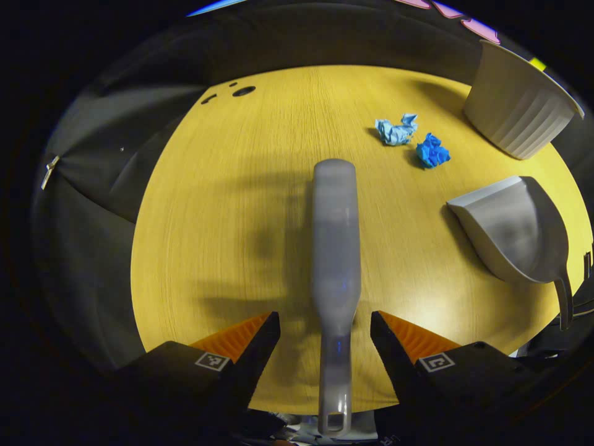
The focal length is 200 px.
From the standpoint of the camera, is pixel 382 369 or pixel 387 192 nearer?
pixel 382 369

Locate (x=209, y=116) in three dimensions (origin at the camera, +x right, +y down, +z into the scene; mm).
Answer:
(-183, -235, 313)

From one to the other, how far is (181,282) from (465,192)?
0.369m

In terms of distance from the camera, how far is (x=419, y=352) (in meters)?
0.066

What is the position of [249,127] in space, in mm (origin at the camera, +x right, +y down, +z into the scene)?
(-80, -168, 271)

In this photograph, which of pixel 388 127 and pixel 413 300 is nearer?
pixel 413 300

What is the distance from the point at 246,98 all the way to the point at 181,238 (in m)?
0.319

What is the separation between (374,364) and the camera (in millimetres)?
131

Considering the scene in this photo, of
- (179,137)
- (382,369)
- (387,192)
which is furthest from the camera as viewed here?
(179,137)

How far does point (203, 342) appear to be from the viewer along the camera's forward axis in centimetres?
8.5

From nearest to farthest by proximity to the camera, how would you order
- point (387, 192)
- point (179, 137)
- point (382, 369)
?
point (382, 369) → point (387, 192) → point (179, 137)

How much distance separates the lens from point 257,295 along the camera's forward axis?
175 mm

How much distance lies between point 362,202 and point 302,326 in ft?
0.500

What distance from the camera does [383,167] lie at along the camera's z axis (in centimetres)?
21.1

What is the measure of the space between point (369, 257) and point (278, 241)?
0.294 feet

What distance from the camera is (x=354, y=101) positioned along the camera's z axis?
0.878 feet

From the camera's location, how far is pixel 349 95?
27.6cm

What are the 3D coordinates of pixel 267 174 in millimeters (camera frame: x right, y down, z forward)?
(-36, -65, 227)

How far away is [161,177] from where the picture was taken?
0.268 metres

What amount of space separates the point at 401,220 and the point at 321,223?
0.102 m

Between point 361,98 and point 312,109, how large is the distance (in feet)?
0.309

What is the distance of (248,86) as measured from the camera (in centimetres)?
34.6

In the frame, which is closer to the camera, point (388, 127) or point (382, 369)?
point (382, 369)
